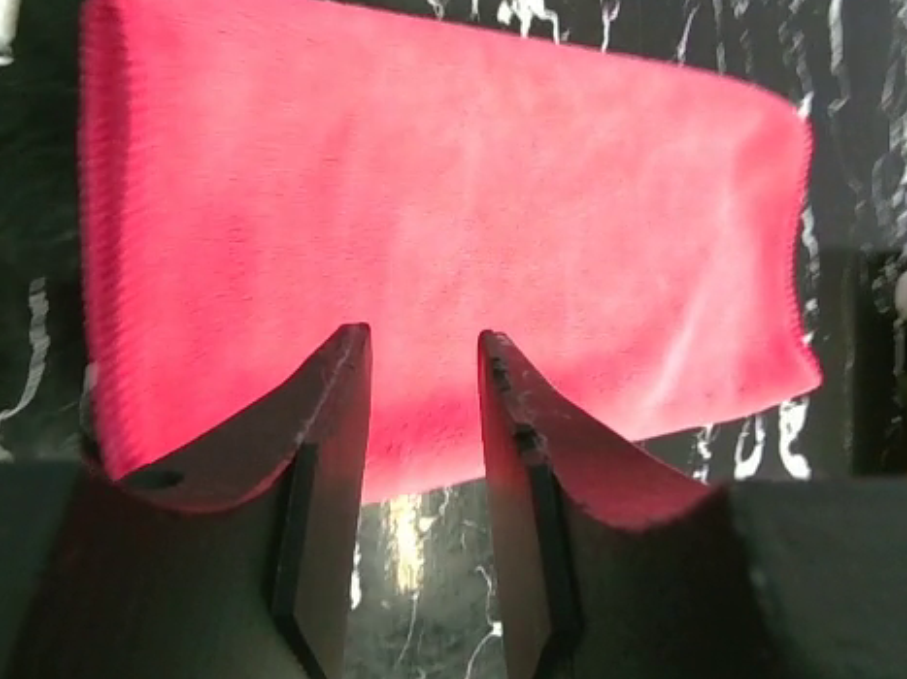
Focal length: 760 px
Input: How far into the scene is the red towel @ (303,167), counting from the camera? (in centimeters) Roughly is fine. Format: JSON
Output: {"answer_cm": 22}
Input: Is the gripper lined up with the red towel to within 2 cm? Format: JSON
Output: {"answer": false}
